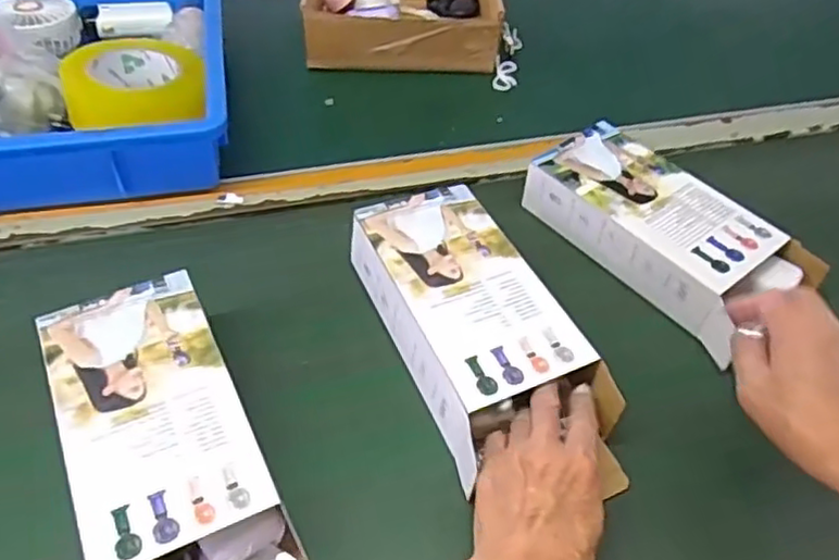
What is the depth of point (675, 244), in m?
0.546
